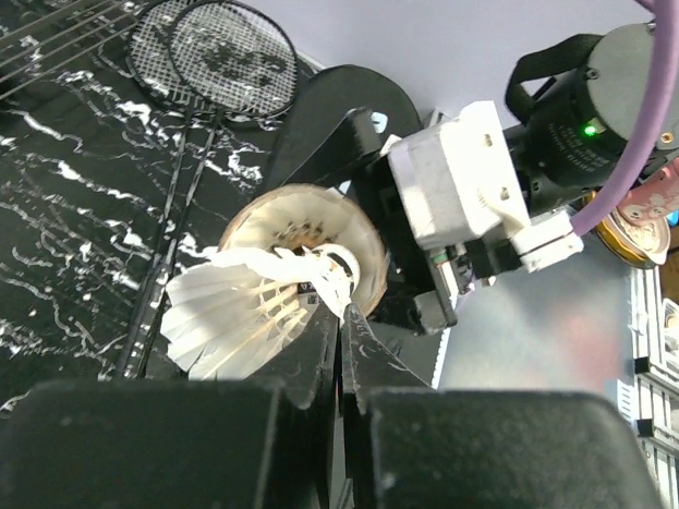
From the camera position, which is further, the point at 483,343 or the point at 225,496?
the point at 483,343

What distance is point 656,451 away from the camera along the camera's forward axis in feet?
2.217

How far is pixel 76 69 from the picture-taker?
549 mm

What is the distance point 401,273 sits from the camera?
0.701 ft

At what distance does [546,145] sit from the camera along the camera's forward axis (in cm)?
20.0

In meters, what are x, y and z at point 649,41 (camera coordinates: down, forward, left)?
(-0.086, 0.170, -0.126)

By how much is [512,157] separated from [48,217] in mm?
477

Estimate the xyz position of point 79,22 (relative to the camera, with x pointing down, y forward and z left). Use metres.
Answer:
(-0.316, 0.577, 0.355)

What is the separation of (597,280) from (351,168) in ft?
2.540

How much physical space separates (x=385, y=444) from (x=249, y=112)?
642 mm

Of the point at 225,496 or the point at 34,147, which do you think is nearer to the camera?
the point at 225,496

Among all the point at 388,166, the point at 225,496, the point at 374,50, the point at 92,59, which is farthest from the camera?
the point at 374,50

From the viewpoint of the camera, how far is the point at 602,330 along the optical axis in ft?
2.450

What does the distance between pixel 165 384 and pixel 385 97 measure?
30.50 inches

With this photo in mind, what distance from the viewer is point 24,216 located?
456 mm

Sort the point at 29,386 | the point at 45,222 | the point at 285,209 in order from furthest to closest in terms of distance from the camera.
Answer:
the point at 45,222 > the point at 29,386 > the point at 285,209

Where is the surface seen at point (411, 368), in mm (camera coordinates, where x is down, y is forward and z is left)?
(152, 564, -96)

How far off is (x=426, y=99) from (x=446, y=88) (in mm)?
43

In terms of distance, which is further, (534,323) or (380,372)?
(534,323)

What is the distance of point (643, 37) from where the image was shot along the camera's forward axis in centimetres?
17.0

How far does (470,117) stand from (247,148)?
0.497 meters

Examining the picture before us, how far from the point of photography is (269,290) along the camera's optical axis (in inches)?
6.31

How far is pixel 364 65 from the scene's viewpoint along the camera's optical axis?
2.532ft
